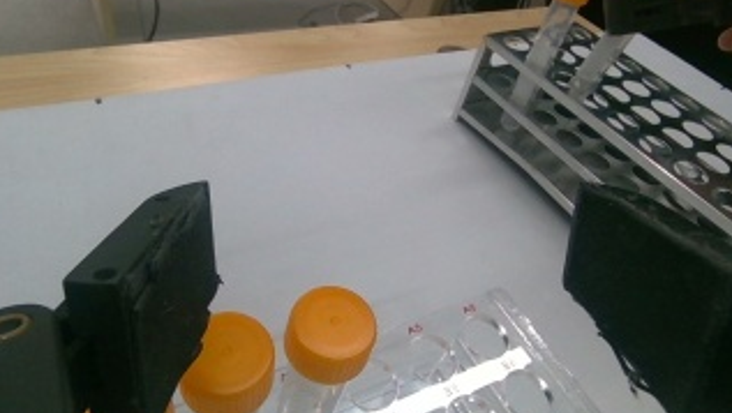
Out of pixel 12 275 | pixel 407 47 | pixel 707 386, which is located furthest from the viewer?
pixel 407 47

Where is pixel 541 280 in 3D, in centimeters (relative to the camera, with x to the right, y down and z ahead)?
(10.4, 4.4, 30.5)

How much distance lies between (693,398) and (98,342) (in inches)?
3.24

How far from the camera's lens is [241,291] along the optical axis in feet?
0.84

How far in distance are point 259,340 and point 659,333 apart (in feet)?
0.24

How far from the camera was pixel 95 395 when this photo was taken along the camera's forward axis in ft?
0.21

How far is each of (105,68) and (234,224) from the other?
214mm

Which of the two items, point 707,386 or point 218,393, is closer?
point 707,386

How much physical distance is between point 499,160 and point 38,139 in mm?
312

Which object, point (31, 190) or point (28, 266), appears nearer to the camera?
point (28, 266)

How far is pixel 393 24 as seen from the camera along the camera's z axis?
0.55 metres

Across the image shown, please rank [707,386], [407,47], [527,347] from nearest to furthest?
1. [707,386]
2. [527,347]
3. [407,47]

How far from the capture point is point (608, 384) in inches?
10.39

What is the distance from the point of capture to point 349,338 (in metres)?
0.11

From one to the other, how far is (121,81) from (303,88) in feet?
0.48

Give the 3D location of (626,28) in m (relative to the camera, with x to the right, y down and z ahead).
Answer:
(0.152, -0.104, 0.300)

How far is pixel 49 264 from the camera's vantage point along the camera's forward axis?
24.2 centimetres

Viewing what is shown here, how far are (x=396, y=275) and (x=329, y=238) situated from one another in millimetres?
44

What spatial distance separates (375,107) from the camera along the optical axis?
394mm

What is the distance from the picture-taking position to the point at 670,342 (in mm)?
77

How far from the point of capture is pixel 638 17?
0.958 ft

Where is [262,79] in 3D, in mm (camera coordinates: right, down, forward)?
(-82, -100, 391)

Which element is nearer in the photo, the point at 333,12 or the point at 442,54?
the point at 442,54
